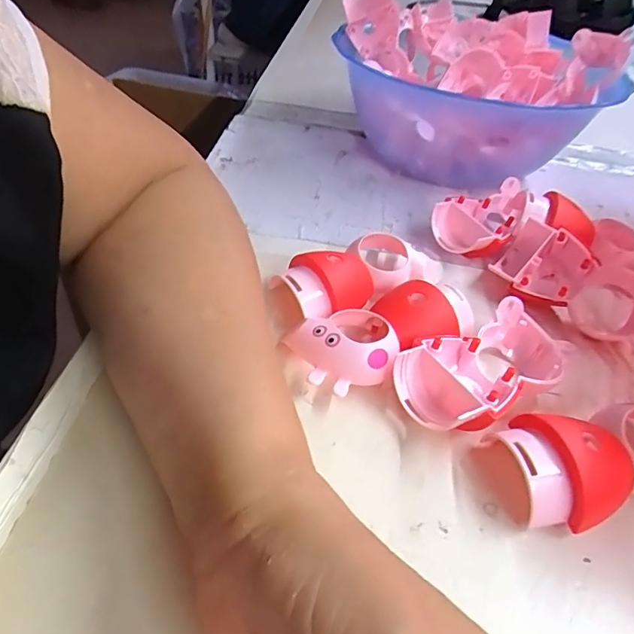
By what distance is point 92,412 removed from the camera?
22.5cm

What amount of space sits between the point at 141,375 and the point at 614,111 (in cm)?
61.6

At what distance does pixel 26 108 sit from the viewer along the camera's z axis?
0.555ft

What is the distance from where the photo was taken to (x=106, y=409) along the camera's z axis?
226mm

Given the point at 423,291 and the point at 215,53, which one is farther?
the point at 215,53

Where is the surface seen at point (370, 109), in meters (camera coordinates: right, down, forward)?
(0.047, -0.186, 0.438)

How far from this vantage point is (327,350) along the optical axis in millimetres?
245

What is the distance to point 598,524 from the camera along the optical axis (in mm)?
209

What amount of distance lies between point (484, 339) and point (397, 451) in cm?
8.7

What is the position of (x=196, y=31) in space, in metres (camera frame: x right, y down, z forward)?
(-0.507, -1.199, 2.025)

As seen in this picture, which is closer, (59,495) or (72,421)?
(59,495)

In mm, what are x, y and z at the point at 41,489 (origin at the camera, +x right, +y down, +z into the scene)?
(-116, 73, 197)

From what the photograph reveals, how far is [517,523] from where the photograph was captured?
211 millimetres

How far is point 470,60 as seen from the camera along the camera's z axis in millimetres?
441

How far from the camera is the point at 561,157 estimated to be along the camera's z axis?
1.640 feet

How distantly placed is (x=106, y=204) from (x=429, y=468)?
19.9 cm

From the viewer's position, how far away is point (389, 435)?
23.8 centimetres

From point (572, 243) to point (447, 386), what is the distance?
151 mm

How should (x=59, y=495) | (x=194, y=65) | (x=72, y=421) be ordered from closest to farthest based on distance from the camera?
(x=59, y=495) → (x=72, y=421) → (x=194, y=65)

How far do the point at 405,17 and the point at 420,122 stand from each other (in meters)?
0.164

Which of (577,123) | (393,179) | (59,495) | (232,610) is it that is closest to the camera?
(232,610)

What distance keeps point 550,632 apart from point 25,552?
0.657ft

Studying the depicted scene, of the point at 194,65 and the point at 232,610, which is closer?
the point at 232,610
